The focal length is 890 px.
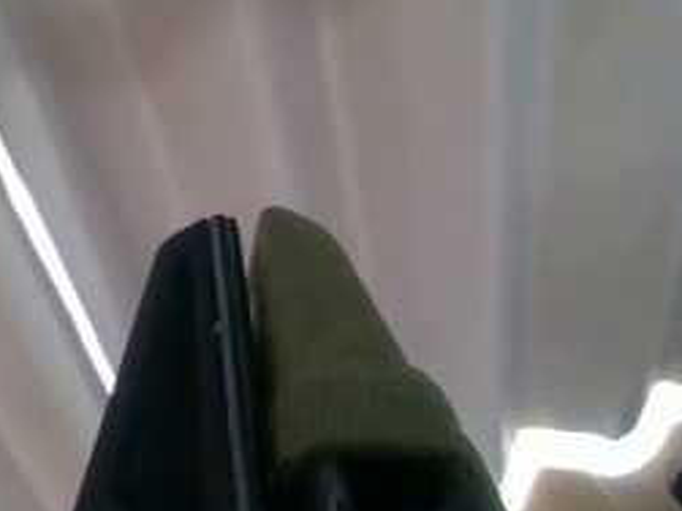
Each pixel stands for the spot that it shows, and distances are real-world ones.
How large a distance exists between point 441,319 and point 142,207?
13.86 inches

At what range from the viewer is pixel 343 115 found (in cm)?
73.1

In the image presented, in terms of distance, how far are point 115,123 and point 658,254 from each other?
0.602 meters

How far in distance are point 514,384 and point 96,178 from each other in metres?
0.589

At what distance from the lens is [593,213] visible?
921mm

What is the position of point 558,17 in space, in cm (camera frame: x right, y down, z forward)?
(16.8, -18.9, 75.6)

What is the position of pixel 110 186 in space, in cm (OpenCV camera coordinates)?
(-18.1, -5.4, 67.0)

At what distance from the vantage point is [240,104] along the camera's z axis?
659 millimetres

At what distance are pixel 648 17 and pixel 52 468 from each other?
0.680m

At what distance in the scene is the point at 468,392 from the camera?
100.4cm

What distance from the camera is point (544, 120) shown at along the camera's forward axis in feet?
2.693

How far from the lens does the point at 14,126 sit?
1.931 feet

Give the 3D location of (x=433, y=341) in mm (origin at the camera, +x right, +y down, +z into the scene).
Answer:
(90, 89, 940)

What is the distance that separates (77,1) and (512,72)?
0.352 meters

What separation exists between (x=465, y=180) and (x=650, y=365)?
1.465ft

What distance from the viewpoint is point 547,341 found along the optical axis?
1.039 m

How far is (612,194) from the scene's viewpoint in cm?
90.8

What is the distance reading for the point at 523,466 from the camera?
3.927ft
